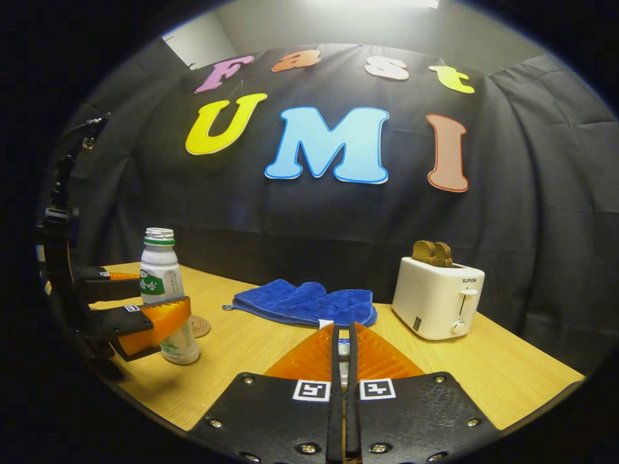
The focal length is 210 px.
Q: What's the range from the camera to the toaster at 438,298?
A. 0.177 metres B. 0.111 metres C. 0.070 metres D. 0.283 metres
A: D
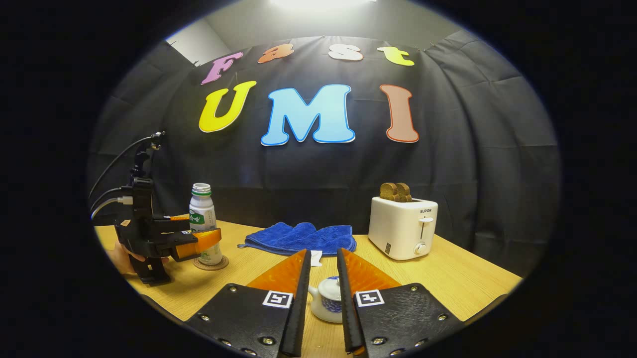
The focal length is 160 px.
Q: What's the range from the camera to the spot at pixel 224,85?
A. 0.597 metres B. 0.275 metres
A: A
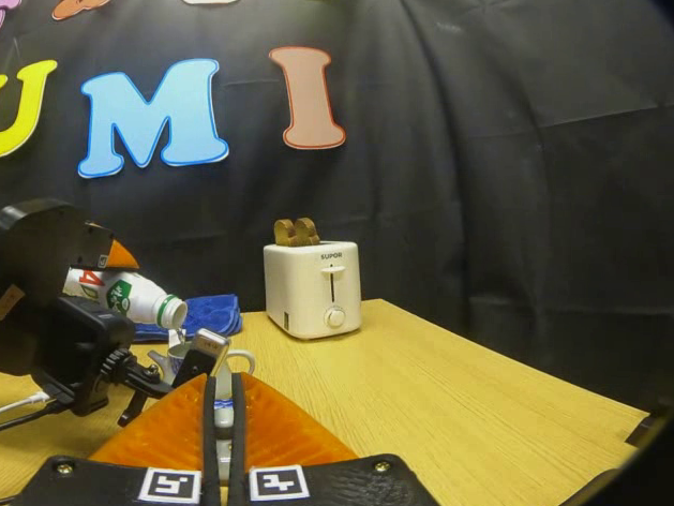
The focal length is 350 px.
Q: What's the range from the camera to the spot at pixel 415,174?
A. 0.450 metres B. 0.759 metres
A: B
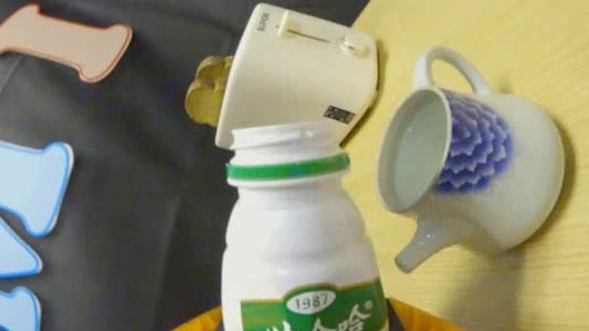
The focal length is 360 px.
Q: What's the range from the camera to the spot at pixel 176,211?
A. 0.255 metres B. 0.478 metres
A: B
